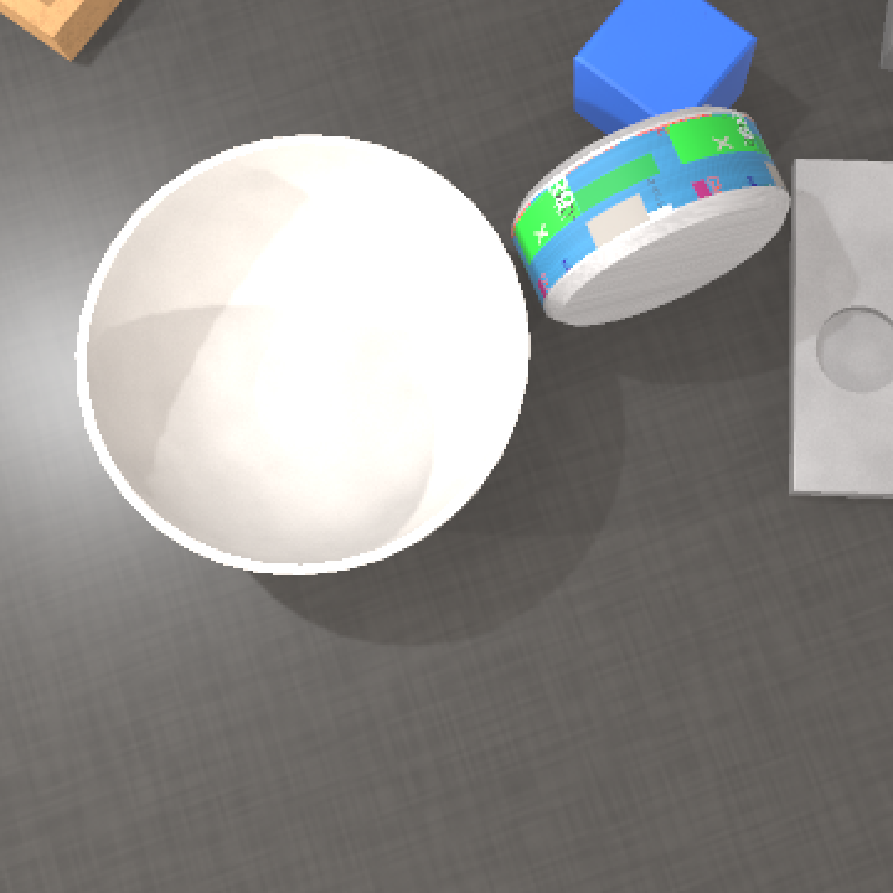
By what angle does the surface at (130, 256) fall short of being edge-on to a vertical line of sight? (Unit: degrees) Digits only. 10
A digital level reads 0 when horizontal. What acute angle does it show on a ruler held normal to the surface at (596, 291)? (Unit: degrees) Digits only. 0
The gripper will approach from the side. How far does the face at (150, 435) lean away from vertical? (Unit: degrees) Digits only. 28
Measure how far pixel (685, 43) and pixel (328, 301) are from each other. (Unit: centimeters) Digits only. 15
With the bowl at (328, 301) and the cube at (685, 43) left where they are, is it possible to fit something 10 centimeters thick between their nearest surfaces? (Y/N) N.
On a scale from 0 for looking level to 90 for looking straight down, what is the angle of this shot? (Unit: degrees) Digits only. 78
